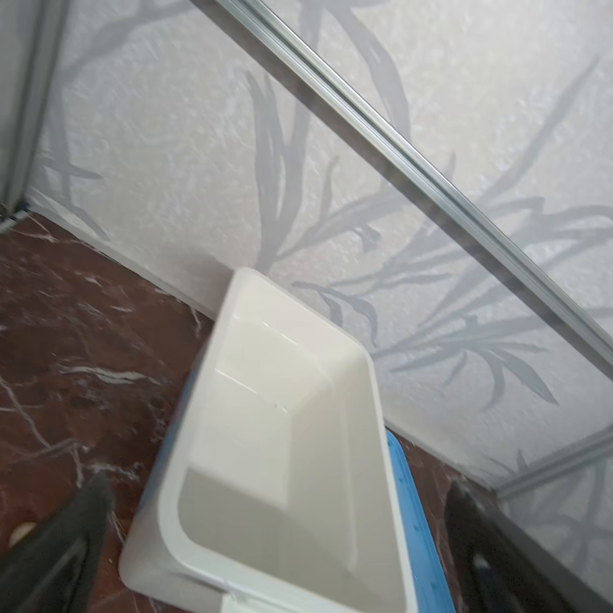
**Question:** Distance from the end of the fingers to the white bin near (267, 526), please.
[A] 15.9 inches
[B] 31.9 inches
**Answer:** A

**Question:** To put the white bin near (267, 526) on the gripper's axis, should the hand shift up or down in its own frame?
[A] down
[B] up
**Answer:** A

